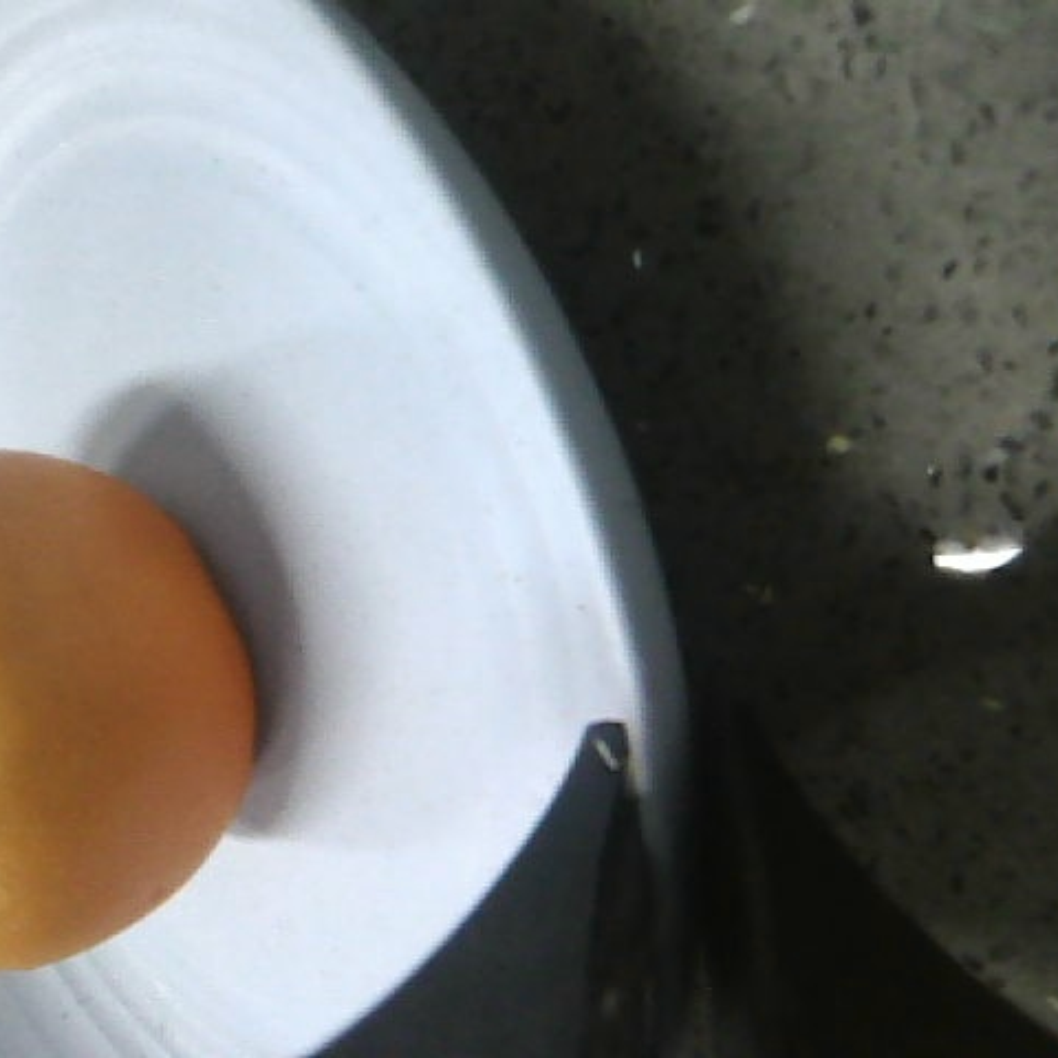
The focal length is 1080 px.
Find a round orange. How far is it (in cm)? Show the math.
Position in the image: (102, 677)
Edge pixels: (103, 474), (103, 937)
Apparent span = 937 − 474 = 463 px
Physical span ≈ 6.3 cm
Depth = focal length × physical span ÷ apparent span = 1080 × 6.3 ÷ 463 = 14.7 cm
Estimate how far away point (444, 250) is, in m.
0.13
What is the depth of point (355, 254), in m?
0.14
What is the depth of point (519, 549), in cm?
13.3
